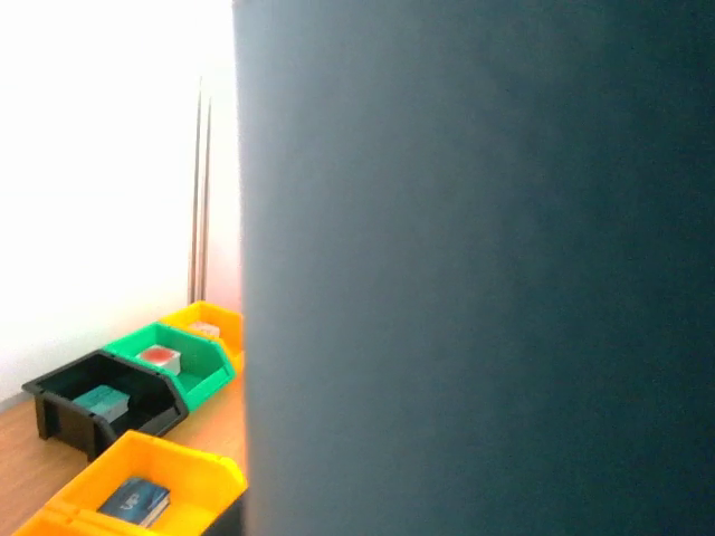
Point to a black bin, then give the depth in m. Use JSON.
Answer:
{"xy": [101, 396], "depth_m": 0.652}

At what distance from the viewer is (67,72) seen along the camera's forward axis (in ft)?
1.998

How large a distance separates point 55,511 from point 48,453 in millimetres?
196

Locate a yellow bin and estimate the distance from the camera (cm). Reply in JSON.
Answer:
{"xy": [145, 491], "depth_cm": 51.5}

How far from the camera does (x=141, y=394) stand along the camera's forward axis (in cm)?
66.3

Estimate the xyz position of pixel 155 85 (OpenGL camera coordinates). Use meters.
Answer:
(-0.344, 0.311, -0.753)

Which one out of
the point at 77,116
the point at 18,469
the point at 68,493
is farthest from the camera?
the point at 77,116

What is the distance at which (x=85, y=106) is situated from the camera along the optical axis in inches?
25.41

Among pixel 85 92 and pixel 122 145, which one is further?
pixel 122 145

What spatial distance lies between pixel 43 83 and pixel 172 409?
0.483 m

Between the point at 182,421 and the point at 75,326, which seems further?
the point at 75,326

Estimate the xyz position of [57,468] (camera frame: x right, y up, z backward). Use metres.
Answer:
(-0.381, -0.262, -0.557)

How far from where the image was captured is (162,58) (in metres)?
0.751

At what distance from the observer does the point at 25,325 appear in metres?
0.641

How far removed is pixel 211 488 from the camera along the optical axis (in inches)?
20.23

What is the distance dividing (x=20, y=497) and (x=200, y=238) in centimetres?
53.8

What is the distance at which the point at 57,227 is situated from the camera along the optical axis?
0.650 m

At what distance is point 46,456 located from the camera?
1.882 ft

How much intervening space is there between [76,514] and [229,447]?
0.228 meters

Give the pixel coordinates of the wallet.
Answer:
(482,268)
